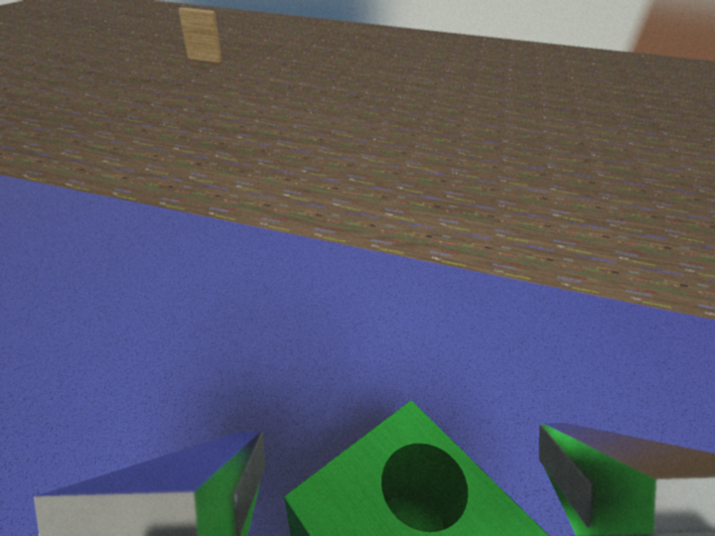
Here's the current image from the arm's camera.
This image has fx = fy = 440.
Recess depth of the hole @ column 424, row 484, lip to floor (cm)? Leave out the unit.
5.1

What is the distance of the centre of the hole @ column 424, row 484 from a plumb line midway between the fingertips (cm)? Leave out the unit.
1.7

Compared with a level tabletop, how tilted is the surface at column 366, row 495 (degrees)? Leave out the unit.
0

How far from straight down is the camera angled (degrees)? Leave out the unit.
49

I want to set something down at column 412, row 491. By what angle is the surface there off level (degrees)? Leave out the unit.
89

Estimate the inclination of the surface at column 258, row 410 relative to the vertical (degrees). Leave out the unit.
90

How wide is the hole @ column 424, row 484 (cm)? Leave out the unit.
3.4

